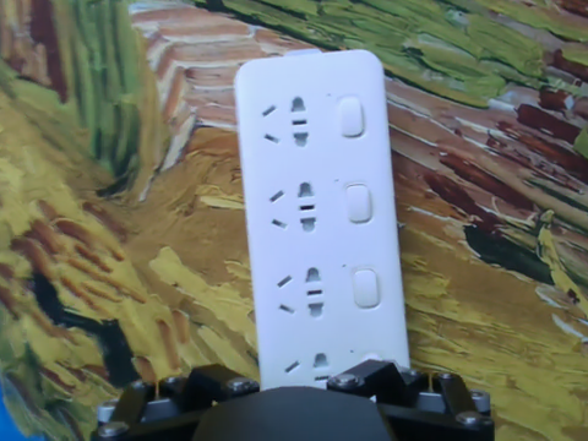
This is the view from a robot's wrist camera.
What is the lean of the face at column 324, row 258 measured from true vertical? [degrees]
90 degrees
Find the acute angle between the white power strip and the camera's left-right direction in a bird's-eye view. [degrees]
85 degrees
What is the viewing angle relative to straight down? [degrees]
0 degrees
